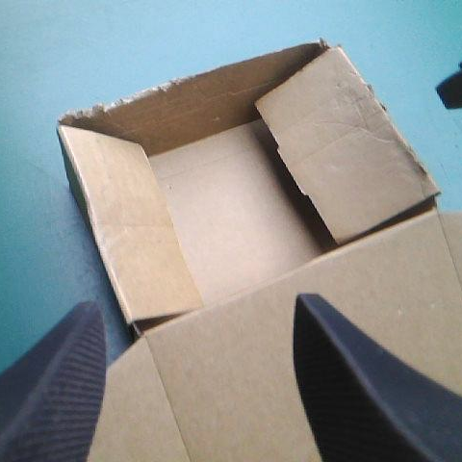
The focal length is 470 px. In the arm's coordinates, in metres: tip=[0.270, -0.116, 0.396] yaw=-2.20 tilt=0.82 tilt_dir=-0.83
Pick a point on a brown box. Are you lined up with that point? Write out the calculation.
Brown box: pixel (226, 206)
Going straight down, the gripper lands at: (122, 404)
Error right in the image: about 0.098 m
Error up in the image: about 0.184 m
Image right, in the arm's axes = (cos(yaw), sin(yaw)) = (cos(-2.20), sin(-2.20)) = (-0.589, -0.808)
Image up, in the arm's axes = (-sin(yaw), cos(yaw)) = (0.808, -0.589)
Move = error right * image right + error up * image up = 0.098 * (-0.589, -0.808) + 0.184 * (0.808, -0.589) = (0.091, -0.188) m
Target = tip + move = (0.270, -0.116) + (0.091, -0.188) = (0.361, -0.304) m
Length of the move = sqrt(0.091^2 + (-0.188)^2) = 0.209 m
Lined up (within 0.02 m)? 0.209 >= 0.02, so no
